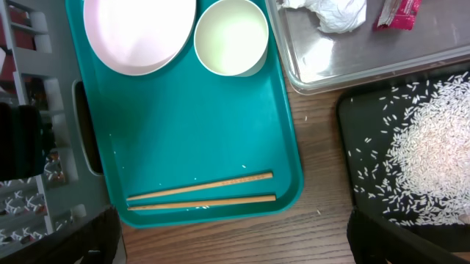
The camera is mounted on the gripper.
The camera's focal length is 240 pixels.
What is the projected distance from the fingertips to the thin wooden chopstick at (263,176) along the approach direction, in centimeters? 19.7 cm
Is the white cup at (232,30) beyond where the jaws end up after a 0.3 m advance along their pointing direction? no
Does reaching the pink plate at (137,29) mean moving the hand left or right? left
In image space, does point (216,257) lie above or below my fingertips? below
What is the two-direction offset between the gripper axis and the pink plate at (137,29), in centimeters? left 14.5 cm and up 6.2 cm
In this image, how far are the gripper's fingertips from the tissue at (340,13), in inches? 9.8 in
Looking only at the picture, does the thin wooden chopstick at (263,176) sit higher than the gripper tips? yes
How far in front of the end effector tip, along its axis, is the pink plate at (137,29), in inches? 12.3 in
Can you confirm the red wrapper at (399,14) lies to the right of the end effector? yes
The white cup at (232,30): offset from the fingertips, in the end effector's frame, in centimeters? left 0.2 cm, up 6.4 cm and forward 18.9 cm
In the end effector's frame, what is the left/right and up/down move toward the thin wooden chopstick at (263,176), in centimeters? right 4.0 cm and down 11.9 cm
